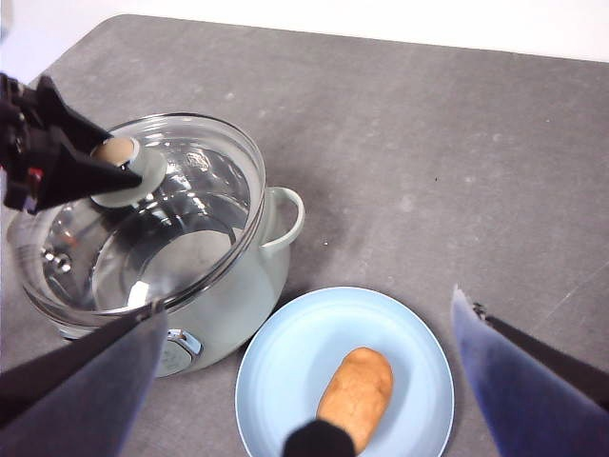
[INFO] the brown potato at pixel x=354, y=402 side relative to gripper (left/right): right
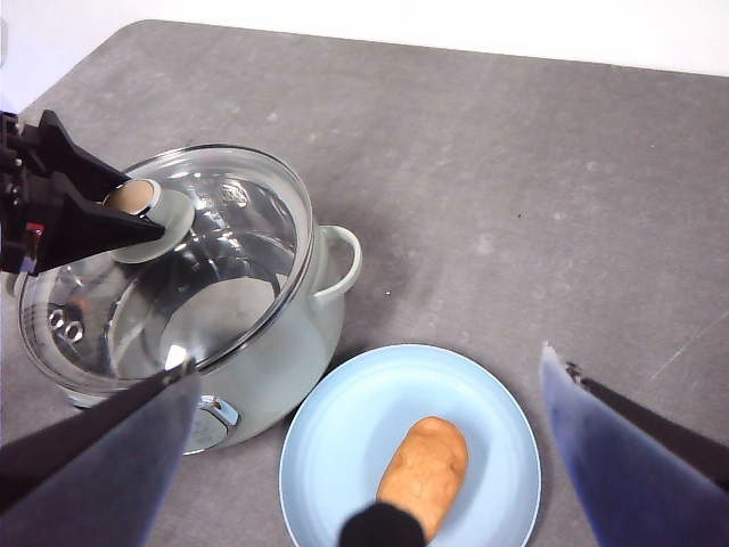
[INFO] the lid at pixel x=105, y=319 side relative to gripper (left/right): left
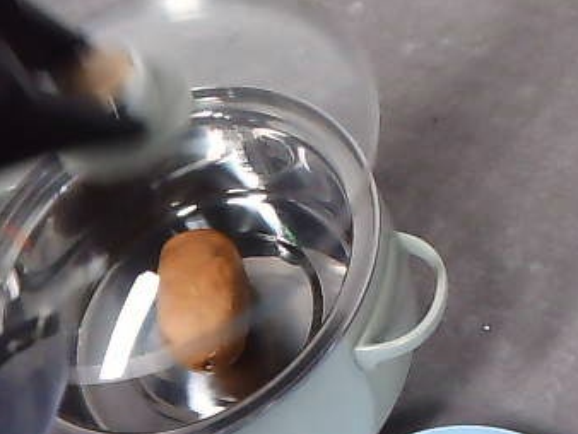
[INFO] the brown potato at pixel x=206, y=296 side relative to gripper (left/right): left
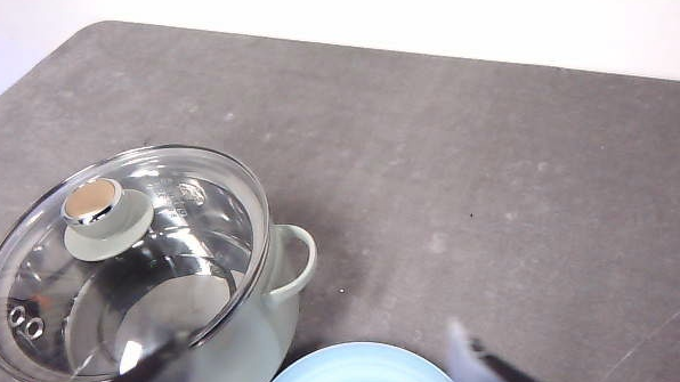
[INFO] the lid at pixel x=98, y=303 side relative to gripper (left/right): left
